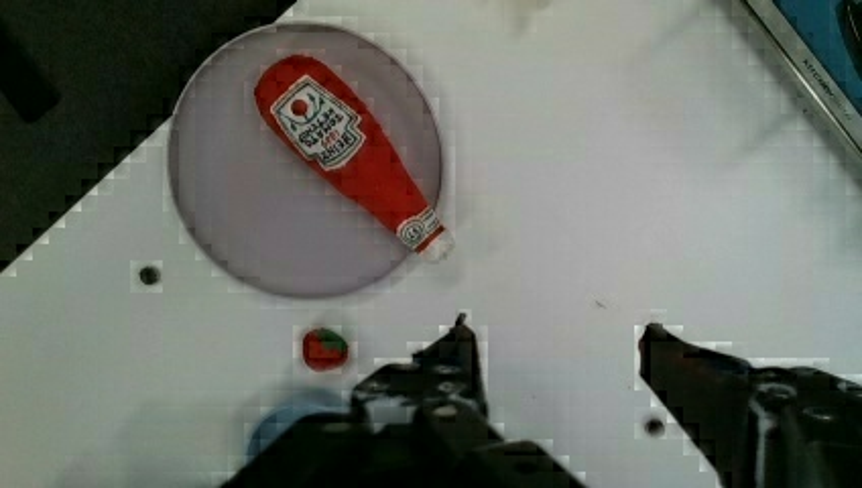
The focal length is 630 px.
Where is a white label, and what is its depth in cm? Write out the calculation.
Pixel: (346, 147)
Endpoints: (286, 91), (351, 156)
Size in the image = √((351 − 286)² + (156 − 91)²) = 92 px
Physical size ≈ 7.6 cm
Distance from the camera = focal length × physical size / size in the image = 630 × 7.6 / 92 = 52.0 cm
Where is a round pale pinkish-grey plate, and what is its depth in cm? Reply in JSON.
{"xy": [232, 222], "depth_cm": 58.4}
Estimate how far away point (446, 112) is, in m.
0.58
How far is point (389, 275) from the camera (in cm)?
59.0
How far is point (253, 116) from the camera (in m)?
0.57
